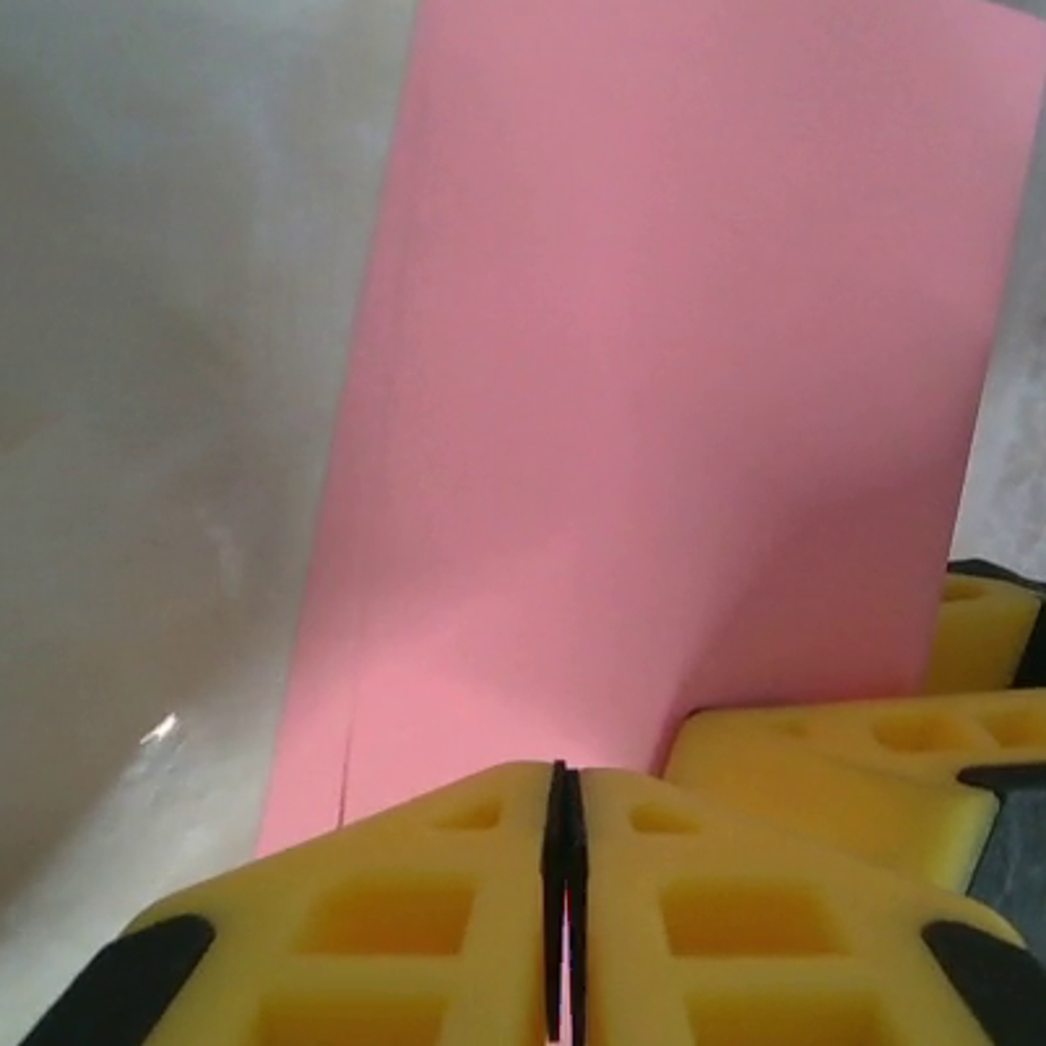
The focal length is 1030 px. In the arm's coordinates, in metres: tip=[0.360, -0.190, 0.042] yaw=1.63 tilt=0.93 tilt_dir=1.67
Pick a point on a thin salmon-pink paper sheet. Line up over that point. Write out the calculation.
Thin salmon-pink paper sheet: pixel (677, 308)
Where the gripper would land: (367, 700)
Offset right in the image: about 0.047 m
Offset up in the image: about 0.033 m
Image right, in the arm's axes = (cos(yaw), sin(yaw)) = (cos(1.63), sin(1.63)) = (-0.059, 0.998)
Image up, in the arm's axes = (-sin(yaw), cos(yaw)) = (-0.998, -0.059)
Move = offset right * image right + offset up * image up = 0.047 * (-0.059, 0.998) + 0.033 * (-0.998, -0.059) = (-0.036, 0.045) m
Goal = tip + move = (0.360, -0.190) + (-0.036, 0.045) = (0.324, -0.145) m
Length of the move = sqrt((-0.036)^2 + 0.045^2) = 0.058 m
Already lined up (within 0.02 m)? 0.058 >= 0.02, so no
